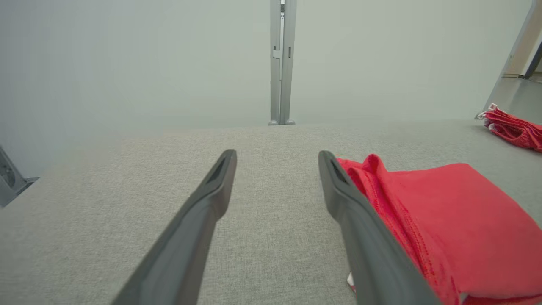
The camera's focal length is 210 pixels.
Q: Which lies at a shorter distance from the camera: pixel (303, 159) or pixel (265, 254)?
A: pixel (265, 254)
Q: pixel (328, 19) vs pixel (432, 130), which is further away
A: pixel (328, 19)
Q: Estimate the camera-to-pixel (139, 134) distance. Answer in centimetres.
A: 43.2
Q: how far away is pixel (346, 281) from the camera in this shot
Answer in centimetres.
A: 18.3
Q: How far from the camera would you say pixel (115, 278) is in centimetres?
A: 18.1
